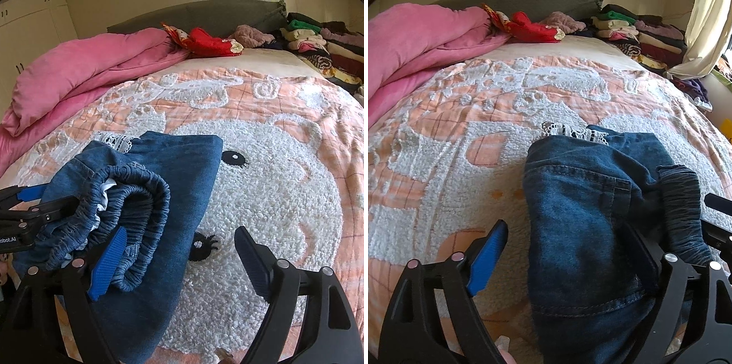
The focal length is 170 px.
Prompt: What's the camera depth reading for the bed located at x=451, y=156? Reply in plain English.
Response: The depth of the bed located at x=451, y=156 is 7.2 inches.

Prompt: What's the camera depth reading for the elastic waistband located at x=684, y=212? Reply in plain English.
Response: The depth of the elastic waistband located at x=684, y=212 is 3.7 inches.

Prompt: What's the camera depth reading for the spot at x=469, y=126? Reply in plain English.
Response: The depth of the spot at x=469, y=126 is 8.3 inches.

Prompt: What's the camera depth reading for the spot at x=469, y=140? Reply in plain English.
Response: The depth of the spot at x=469, y=140 is 7.8 inches.

